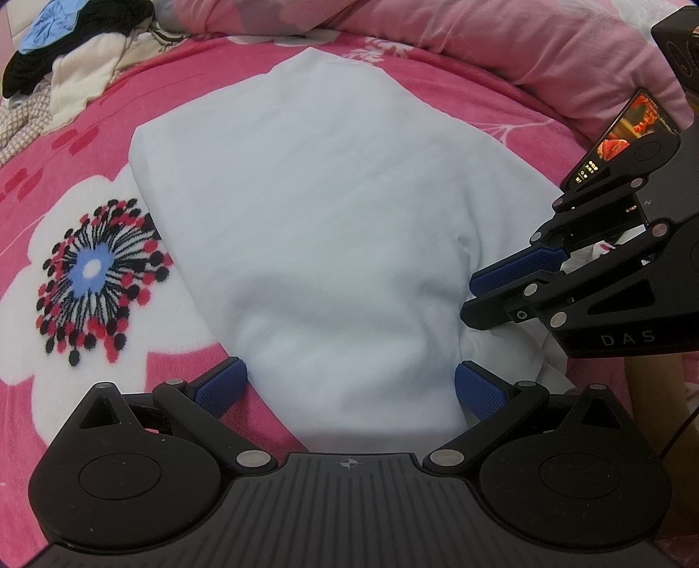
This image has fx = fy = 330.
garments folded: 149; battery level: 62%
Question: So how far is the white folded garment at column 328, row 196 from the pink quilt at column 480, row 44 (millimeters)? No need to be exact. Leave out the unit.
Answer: 270

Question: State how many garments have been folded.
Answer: 149 garments

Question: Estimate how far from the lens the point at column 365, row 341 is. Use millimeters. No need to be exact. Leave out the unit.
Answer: 141

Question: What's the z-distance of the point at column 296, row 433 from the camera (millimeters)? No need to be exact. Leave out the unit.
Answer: 130

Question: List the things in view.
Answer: A white cloth, a pink floral blanket, a puffy pink quilt, a pile of clothes, a phone-like screen and black gripper parts.

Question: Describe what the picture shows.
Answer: A black gripper with blue pads is over a white piece of fabric lying on a pink floral blanket, with other cloth items and a lit phone-like screen nearby.

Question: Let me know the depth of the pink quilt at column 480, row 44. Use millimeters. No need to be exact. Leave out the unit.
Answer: 255

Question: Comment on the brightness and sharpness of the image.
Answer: Evenly lit and mostly sharp.

